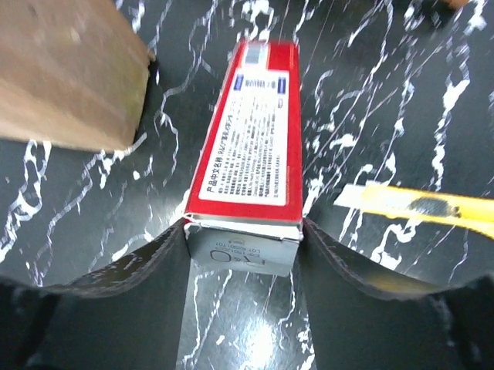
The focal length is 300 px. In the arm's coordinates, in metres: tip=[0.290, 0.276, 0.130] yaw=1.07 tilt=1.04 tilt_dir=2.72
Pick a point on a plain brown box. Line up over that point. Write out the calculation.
Plain brown box: pixel (74, 62)
Going straight down, the gripper lands at: (246, 227)
Error right in the picture ~ -0.110 m
Error up in the picture ~ 0.105 m
Picture right, in the arm's axes = (cos(yaw), sin(yaw)) = (cos(1.07), sin(1.07)) = (0.480, 0.877)
Picture up, in the arm's axes = (-sin(yaw), cos(yaw)) = (-0.877, 0.480)
Move = error right * picture right + error up * picture up = -0.110 * (0.480, 0.877) + 0.105 * (-0.877, 0.480) = (-0.145, -0.046) m
New position = tip + move = (0.290, 0.276) + (-0.145, -0.046) = (0.145, 0.230) m
Distance to move = sqrt((-0.145)**2 + (-0.046)**2) = 0.152 m
Lined up to begin with (within 0.02 m)? 0.152 >= 0.02, so no
